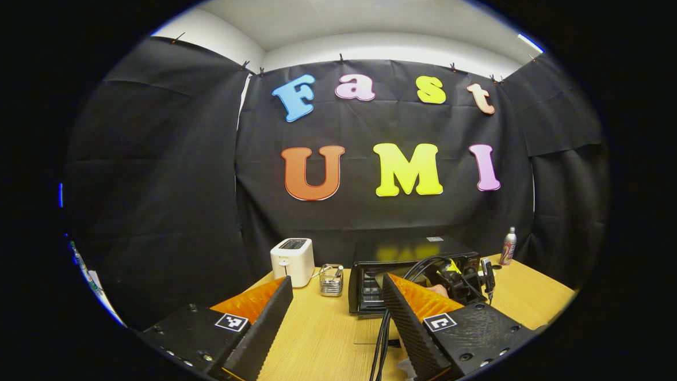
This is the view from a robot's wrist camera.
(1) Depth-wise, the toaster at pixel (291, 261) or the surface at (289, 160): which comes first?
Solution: The toaster at pixel (291, 261).
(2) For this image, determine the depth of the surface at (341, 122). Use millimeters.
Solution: 850 mm.
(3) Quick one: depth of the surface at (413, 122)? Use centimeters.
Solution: 82.2 cm.
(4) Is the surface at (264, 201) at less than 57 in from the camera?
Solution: Yep.
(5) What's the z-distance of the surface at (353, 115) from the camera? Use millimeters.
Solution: 848 mm.
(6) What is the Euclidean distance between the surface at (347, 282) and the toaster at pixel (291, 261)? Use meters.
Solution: 0.212 m.
